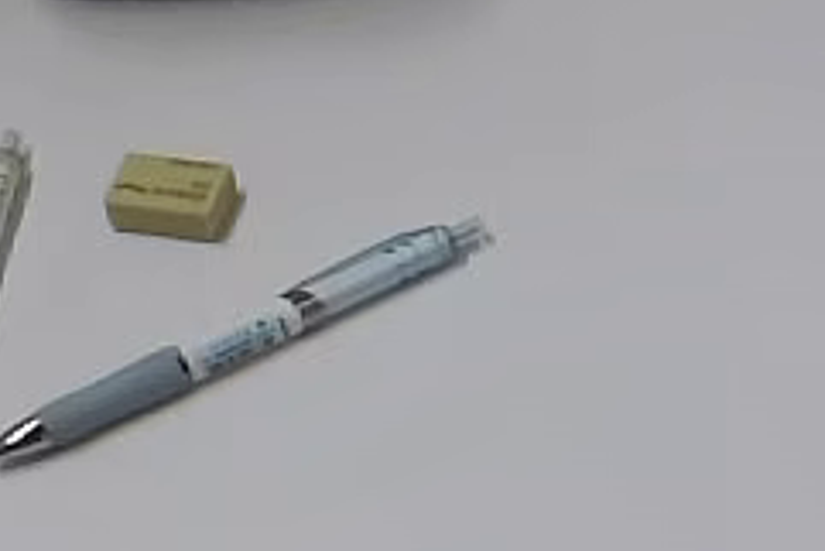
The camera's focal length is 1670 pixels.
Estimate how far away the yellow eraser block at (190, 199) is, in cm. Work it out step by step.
Real size ~ 3.5 cm
Opposite edges: (112, 189), (237, 205)
Size in pixels = sqrt((237 - 112)**2 + (205 - 189)**2) = 126 px
Depth = focal length * real size / size in pixels = 1670 * 3.5 / 126 = 46.4 cm
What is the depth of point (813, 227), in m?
0.458
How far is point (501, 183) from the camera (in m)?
0.474
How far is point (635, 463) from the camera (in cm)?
41.1
